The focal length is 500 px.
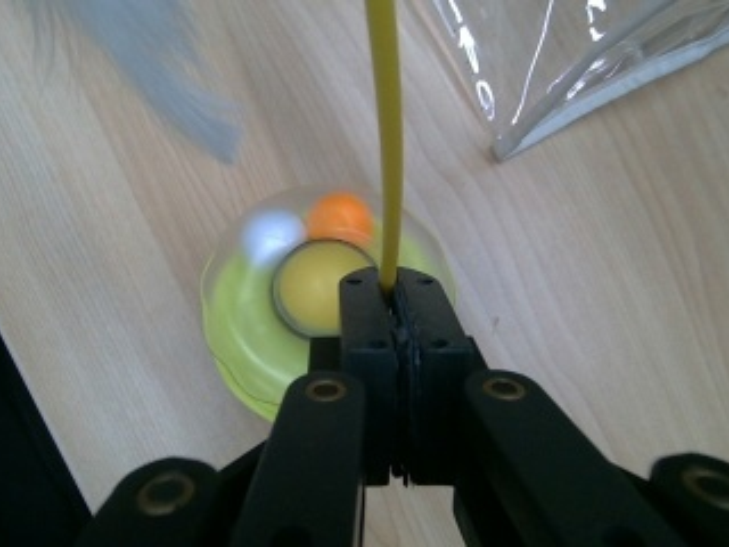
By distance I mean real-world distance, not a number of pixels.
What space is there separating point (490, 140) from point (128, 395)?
23.0cm

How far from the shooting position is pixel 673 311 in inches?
11.49

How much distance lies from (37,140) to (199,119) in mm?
77

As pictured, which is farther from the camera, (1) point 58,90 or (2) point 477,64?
(2) point 477,64

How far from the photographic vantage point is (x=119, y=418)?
23.2 centimetres

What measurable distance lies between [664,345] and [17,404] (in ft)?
1.170

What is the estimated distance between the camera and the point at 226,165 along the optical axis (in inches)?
9.78

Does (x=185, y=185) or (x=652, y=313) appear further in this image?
(x=652, y=313)

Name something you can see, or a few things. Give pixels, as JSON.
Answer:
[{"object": "thin yellow wand", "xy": [386, 137]}]

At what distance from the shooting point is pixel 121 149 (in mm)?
239

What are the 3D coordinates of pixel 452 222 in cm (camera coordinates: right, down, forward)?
(4.7, -2.8, 27.0)

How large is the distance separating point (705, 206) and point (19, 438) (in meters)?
0.407

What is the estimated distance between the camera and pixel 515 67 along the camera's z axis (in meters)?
0.281

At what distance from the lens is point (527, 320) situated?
0.275m

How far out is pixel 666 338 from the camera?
0.951ft

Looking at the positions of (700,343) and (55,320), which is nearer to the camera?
(55,320)

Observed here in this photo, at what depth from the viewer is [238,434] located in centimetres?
24.2

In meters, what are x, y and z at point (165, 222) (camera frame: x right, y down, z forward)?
(-0.099, -0.025, 0.241)
